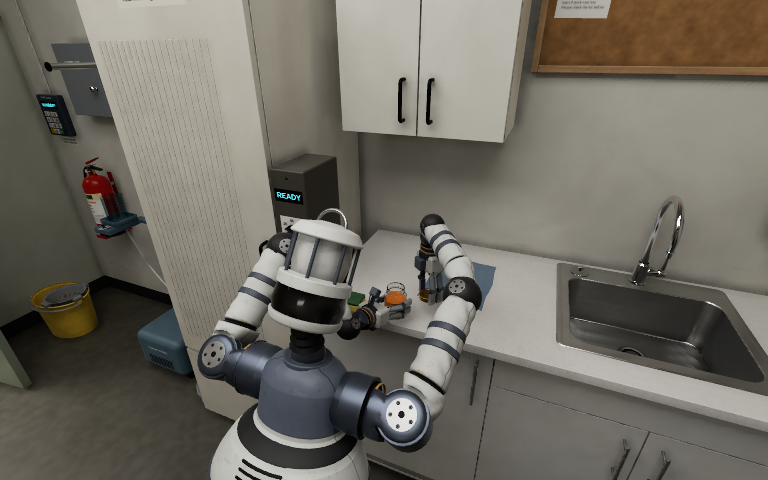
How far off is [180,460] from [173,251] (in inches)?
39.59

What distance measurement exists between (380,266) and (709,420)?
1050mm

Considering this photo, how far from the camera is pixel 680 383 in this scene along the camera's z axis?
95.7 cm

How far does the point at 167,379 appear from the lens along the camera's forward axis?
2.15 m

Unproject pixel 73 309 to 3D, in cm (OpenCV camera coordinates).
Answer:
(-196.3, 43.9, 238.1)

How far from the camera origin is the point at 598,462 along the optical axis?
114.0 cm

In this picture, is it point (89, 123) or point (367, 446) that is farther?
point (89, 123)

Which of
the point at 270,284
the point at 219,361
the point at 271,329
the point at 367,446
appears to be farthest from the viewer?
the point at 367,446

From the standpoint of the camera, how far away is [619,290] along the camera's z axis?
1.35 meters

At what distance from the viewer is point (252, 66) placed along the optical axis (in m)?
0.99

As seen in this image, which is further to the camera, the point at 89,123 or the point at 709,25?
the point at 89,123

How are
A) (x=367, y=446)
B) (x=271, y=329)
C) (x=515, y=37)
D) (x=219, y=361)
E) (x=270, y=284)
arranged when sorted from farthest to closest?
(x=367, y=446) > (x=271, y=329) > (x=515, y=37) > (x=270, y=284) > (x=219, y=361)

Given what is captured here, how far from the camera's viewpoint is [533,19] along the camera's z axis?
1.22 m

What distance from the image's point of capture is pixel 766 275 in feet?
4.16

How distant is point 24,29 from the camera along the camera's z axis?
214.2 cm

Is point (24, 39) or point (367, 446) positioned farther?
point (24, 39)

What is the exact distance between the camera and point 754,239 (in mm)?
1239

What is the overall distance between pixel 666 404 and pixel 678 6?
108.4 cm

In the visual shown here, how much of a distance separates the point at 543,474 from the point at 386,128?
1.26 m

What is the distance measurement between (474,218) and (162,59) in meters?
1.21

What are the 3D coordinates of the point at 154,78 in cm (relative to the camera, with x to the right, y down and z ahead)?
(-68.7, -48.4, 112.8)

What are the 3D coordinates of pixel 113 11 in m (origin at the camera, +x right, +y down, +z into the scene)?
(-0.779, -0.658, 1.084)

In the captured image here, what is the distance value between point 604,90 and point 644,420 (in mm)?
997
